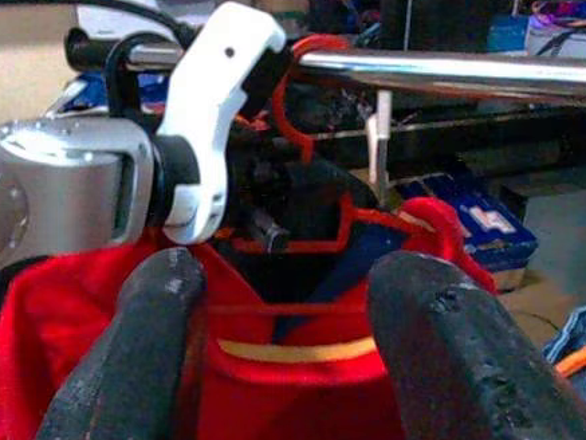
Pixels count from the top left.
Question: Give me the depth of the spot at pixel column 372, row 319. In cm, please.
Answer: roughly 10.0 cm

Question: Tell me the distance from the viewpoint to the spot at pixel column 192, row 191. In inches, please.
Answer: roughly 10.8 in

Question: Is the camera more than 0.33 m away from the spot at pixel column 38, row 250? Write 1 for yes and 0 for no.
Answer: 0

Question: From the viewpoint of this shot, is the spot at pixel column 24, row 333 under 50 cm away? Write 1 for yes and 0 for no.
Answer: 1

